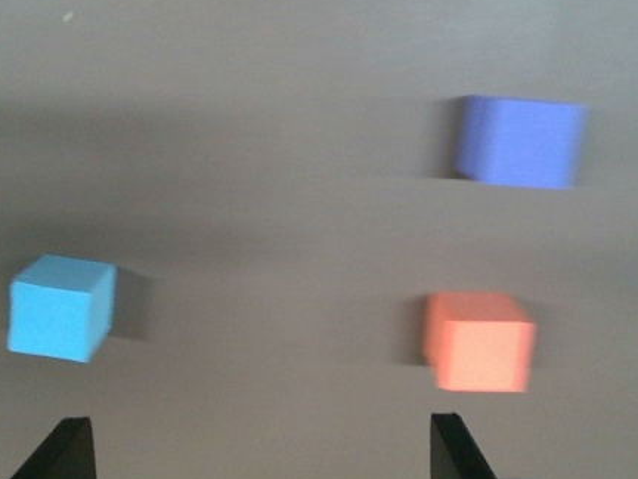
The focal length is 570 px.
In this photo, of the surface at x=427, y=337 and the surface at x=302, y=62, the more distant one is the surface at x=427, y=337.
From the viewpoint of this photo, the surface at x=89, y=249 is 47.4 cm away.
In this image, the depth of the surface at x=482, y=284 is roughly 49.4 cm.
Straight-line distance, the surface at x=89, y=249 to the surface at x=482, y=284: 33.4 cm.
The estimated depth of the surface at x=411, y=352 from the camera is 51.2 cm.
